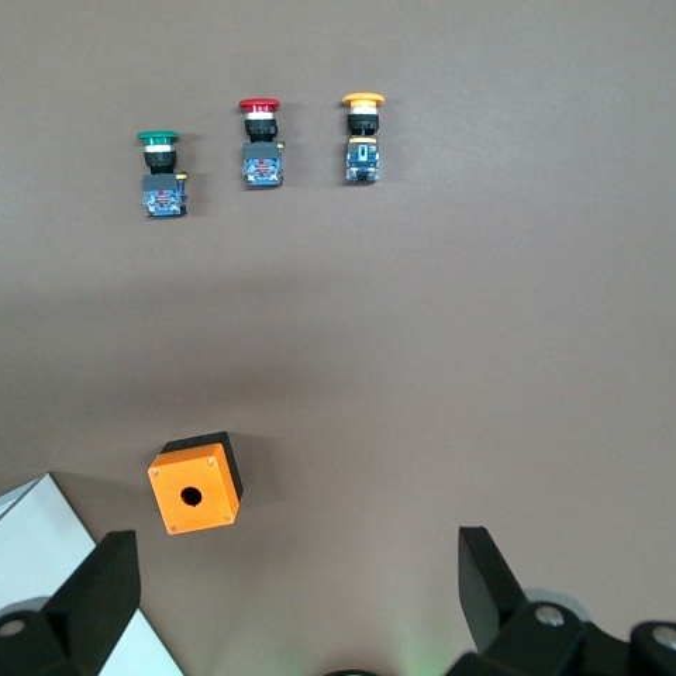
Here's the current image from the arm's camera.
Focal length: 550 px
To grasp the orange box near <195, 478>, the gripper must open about 89 mm.
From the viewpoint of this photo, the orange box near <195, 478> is 547 mm away.
